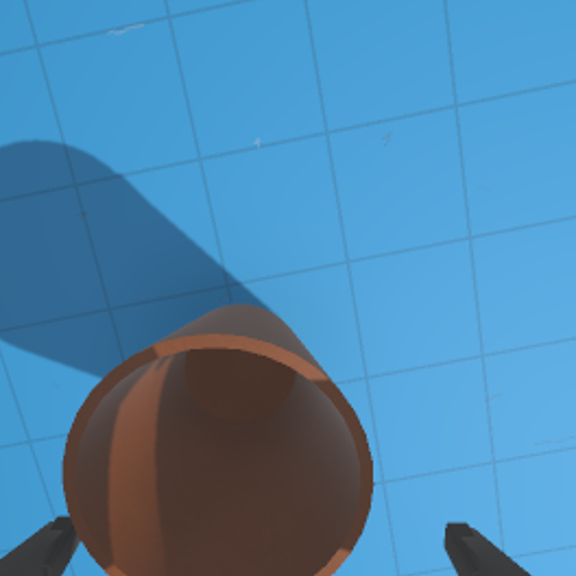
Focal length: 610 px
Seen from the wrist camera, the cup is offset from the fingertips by 1.6 cm left.
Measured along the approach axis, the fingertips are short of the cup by 4.9 cm.
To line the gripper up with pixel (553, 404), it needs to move 11.8 cm right.
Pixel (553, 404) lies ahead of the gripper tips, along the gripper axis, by 9.2 cm.
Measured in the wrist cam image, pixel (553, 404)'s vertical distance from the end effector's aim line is 0.3 cm up.
